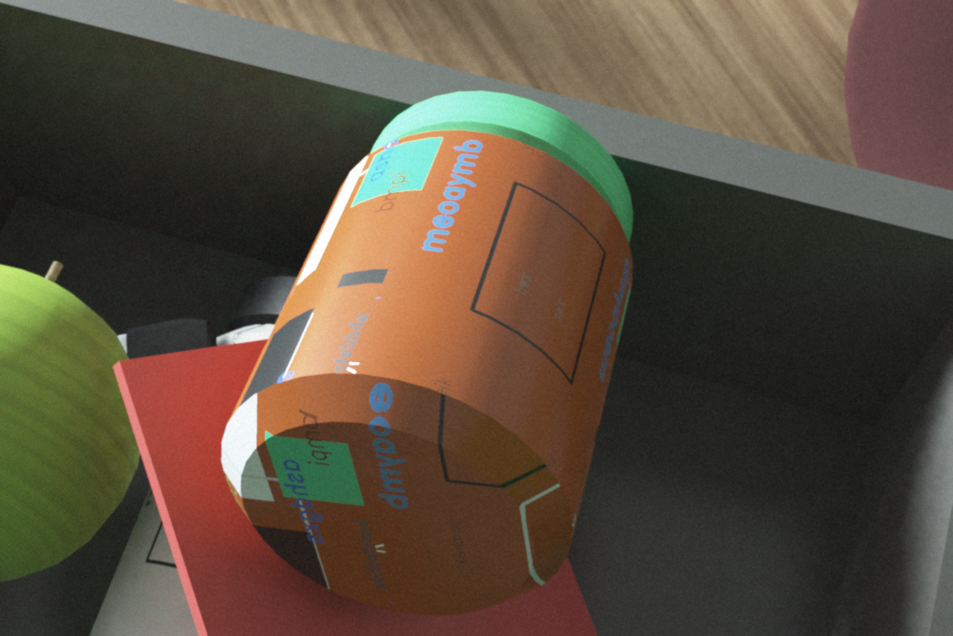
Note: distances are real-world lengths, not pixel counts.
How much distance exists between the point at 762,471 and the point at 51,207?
0.237 m

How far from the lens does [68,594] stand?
40.2 centimetres

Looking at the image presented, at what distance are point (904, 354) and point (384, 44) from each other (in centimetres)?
20.7

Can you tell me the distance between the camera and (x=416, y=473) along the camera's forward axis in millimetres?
253

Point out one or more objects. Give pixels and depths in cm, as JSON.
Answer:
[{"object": "jar", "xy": [442, 362], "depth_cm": 25.0}]

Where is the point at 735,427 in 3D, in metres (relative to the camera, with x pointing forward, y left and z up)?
(0.417, -0.076, -0.032)

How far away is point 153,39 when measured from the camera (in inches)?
13.25

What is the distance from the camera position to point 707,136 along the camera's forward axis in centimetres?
32.2

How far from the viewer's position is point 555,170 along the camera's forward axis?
11.53 inches

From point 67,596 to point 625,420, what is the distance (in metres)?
0.168

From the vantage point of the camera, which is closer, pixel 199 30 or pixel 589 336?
pixel 589 336

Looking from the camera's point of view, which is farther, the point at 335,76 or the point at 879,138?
the point at 879,138

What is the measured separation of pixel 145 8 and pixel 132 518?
15.2 cm

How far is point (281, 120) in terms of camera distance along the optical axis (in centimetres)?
35.3

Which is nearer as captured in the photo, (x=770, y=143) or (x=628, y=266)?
(x=628, y=266)

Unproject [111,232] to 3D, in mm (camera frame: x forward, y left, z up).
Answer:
(448, 116, 27)

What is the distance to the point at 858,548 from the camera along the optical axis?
1.265ft

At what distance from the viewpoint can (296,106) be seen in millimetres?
345
